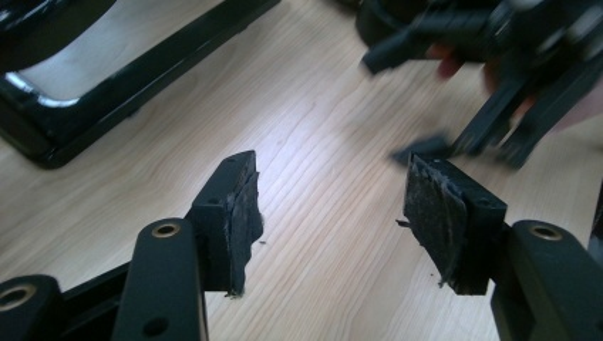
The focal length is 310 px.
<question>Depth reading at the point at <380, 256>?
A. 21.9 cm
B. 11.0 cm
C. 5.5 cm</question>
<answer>A</answer>
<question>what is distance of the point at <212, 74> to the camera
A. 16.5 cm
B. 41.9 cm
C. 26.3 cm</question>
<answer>C</answer>
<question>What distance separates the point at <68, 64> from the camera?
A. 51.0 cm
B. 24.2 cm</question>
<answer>B</answer>
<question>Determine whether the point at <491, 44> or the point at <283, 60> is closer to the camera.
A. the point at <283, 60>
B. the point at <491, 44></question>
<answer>B</answer>
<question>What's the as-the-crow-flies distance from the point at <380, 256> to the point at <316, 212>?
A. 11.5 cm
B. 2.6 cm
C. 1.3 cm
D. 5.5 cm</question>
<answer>D</answer>
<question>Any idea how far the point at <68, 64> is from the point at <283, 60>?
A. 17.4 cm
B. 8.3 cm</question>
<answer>A</answer>
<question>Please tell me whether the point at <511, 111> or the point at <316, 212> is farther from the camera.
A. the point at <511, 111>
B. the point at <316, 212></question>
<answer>B</answer>
